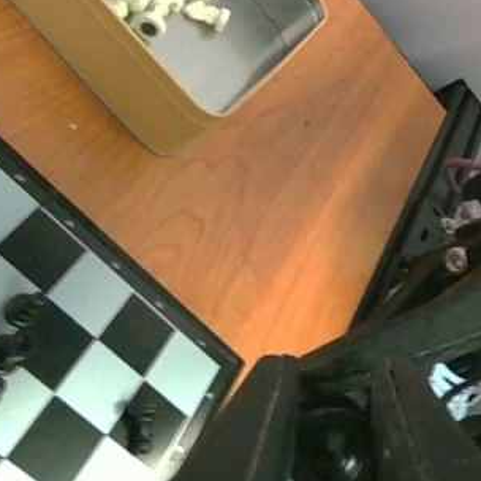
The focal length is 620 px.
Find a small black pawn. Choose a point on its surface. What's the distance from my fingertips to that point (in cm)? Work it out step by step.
Where the fingertips would meet: at (335, 395), depth ≈ 9.5 cm
Small black pawn: at (24, 309), depth ≈ 28.0 cm
Ahead = object depth - fingertip depth = 28.0 - 9.5 = 18.5 cm
Right of the fingertips ≈ -13.9 cm
Down from the fingertips ≈ 2.9 cm
Distance = √(ahead² + right² + down²) = √(18.5² + (-13.9)² + 2.9²) = 23.3 cm
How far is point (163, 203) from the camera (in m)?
0.379
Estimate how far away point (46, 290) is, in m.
0.293
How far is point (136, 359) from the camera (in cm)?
31.0
